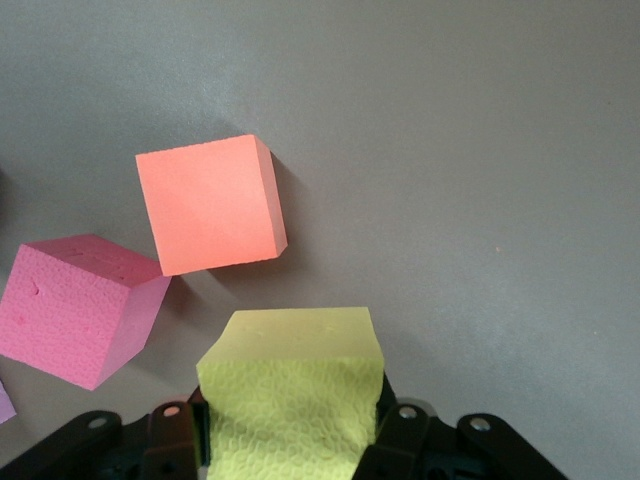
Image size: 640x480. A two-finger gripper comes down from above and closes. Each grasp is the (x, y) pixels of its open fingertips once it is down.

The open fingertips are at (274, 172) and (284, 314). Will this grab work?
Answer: No

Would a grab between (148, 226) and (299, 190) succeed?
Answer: Yes

